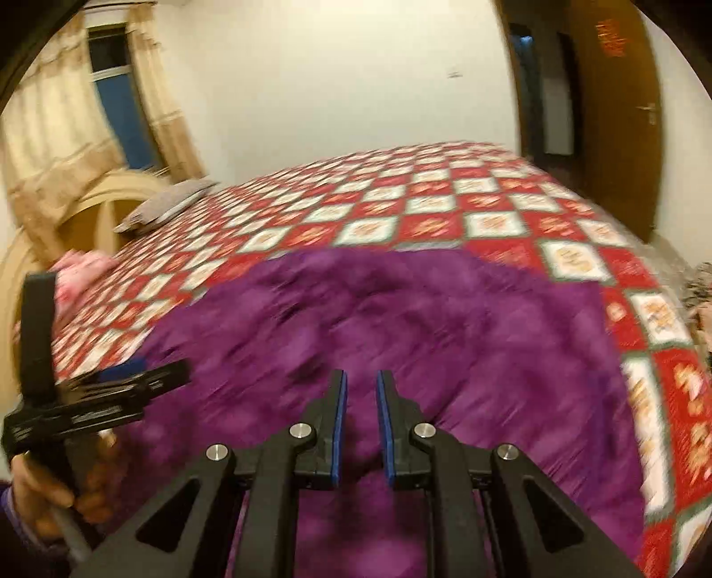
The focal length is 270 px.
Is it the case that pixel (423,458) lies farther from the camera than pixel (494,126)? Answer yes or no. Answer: no
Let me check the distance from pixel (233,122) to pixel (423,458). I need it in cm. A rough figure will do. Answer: 241 centimeters
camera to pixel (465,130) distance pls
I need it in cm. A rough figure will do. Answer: 154 centimeters
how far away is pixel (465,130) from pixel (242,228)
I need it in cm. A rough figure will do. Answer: 178 centimeters
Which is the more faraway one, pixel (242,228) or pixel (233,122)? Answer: pixel (233,122)
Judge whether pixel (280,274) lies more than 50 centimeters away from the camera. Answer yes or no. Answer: no
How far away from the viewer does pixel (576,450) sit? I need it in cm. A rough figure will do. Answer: 9 centimeters
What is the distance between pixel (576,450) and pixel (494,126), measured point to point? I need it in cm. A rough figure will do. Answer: 212 centimeters
